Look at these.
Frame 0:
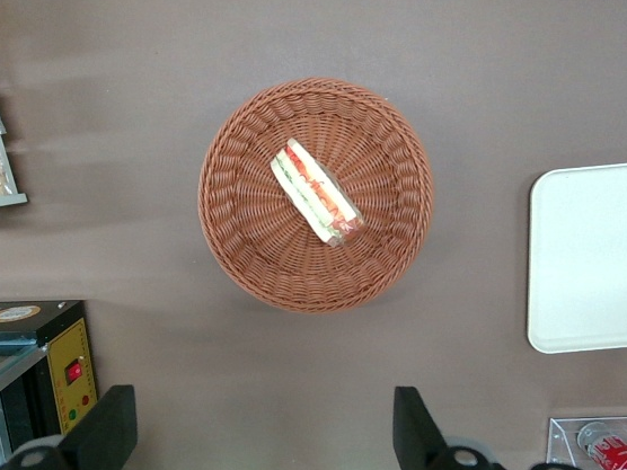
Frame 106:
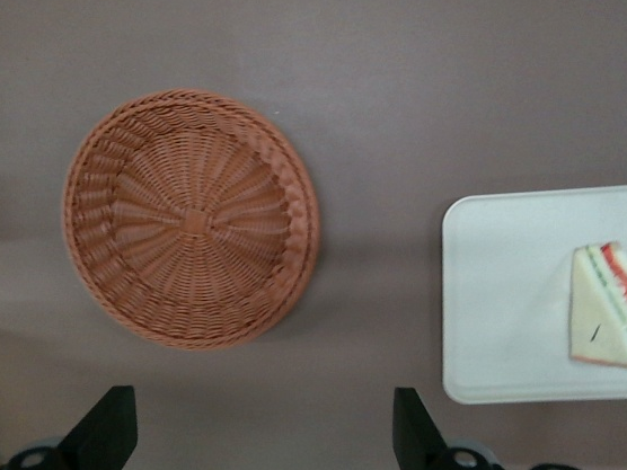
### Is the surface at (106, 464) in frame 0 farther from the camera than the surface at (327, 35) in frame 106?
no

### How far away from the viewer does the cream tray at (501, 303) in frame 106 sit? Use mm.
540 mm

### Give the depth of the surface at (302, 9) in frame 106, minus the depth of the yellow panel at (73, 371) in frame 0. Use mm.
-88 mm

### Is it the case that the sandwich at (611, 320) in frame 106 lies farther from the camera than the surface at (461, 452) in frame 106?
yes

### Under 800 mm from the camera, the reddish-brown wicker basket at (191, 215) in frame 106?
yes

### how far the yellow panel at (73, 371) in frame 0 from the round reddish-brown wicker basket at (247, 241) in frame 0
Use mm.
298 mm

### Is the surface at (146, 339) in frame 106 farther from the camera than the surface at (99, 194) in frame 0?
no

